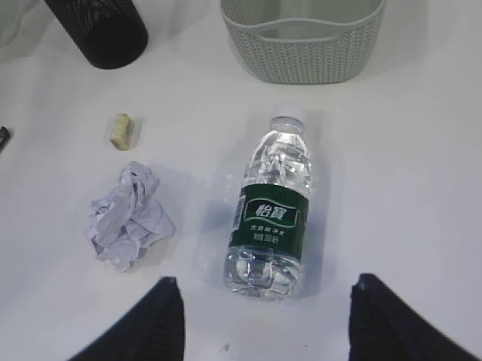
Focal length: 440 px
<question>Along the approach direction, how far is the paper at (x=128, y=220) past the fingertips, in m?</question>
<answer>0.236 metres</answer>
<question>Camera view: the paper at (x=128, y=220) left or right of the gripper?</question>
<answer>Left</answer>
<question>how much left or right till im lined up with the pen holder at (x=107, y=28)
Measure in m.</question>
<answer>0.159 metres to the left</answer>
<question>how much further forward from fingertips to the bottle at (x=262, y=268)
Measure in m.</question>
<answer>0.177 metres</answer>
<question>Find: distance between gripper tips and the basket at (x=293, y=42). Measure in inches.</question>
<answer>12.2 inches</answer>
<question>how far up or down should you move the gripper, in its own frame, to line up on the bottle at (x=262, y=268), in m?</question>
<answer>0.112 metres down</answer>
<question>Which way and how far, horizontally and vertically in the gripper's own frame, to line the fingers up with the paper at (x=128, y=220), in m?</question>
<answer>0.111 metres to the left, 0.099 metres down</answer>
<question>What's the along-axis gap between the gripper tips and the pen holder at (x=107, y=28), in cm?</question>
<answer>40.6 centimetres</answer>
